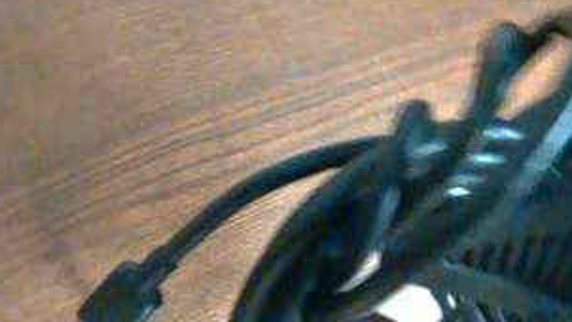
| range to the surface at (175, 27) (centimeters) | 35 |
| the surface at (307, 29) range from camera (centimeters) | 39 |
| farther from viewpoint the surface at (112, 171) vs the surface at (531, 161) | surface at (112, 171) |
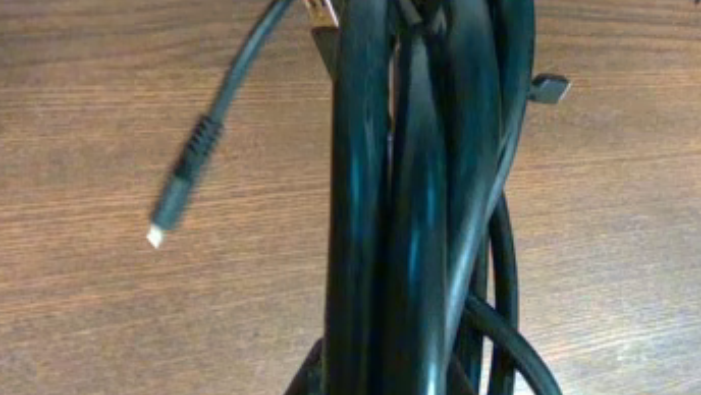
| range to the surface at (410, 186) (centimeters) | 7 |
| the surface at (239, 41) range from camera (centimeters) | 31 |
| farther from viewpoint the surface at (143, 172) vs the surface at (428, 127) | surface at (143, 172) |
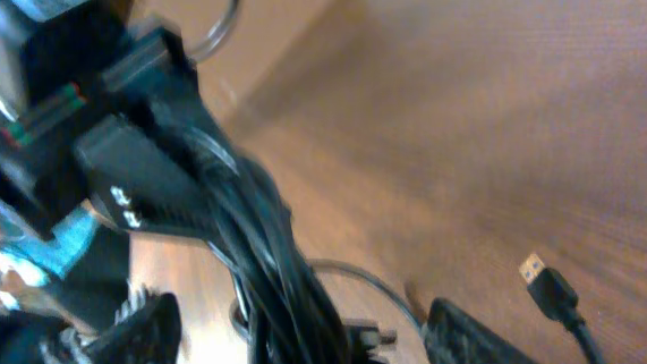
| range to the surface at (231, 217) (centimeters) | 14 |
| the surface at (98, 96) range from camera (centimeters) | 14 |
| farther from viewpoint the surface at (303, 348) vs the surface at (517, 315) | surface at (517, 315) |
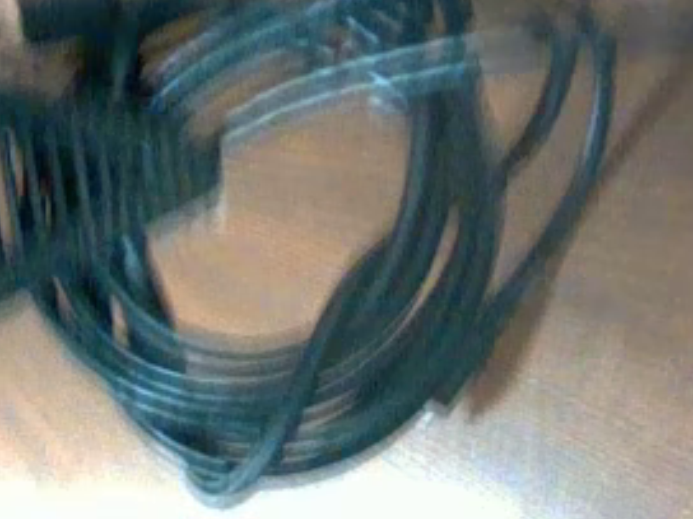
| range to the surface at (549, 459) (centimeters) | 22 |
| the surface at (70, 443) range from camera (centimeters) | 48 |
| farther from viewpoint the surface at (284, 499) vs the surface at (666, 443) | surface at (284, 499) |
